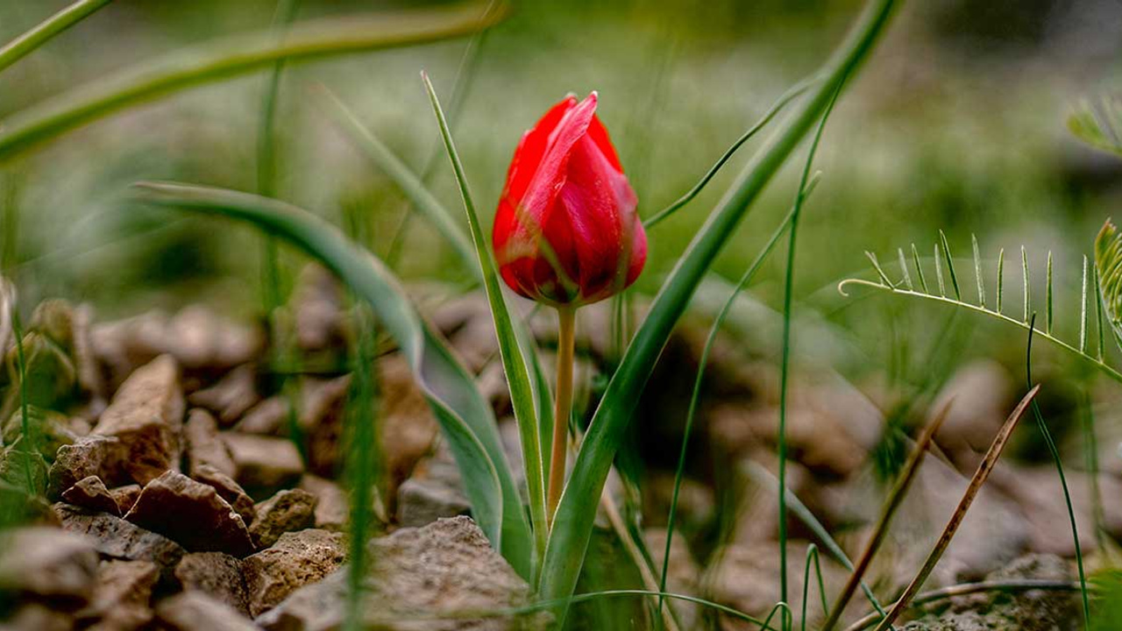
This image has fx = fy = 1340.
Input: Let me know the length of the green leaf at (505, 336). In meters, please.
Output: 0.10 m
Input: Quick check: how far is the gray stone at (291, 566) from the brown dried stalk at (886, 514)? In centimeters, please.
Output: 12 cm
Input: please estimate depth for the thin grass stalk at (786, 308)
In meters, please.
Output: 0.26 m
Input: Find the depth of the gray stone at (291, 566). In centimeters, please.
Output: 27 cm
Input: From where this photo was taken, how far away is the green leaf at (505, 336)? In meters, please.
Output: 0.27 m
